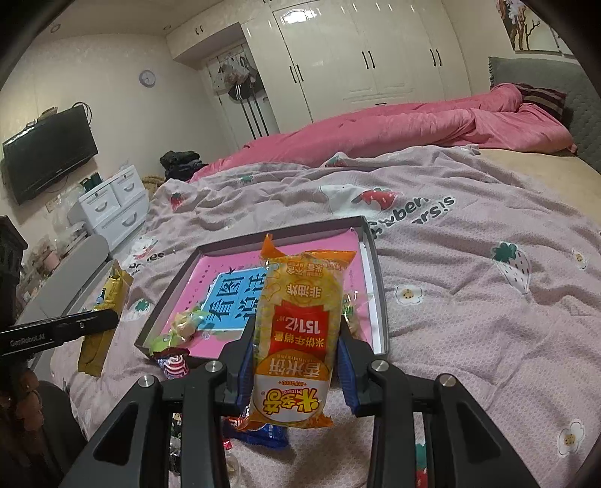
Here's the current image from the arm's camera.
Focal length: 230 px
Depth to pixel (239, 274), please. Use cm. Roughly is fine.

around 35cm

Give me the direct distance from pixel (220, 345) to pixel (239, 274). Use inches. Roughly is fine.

around 5in

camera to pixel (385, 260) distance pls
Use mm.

around 284mm

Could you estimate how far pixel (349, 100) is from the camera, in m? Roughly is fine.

around 2.00m

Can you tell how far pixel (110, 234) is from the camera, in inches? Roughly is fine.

around 43in

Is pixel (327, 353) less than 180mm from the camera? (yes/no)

yes

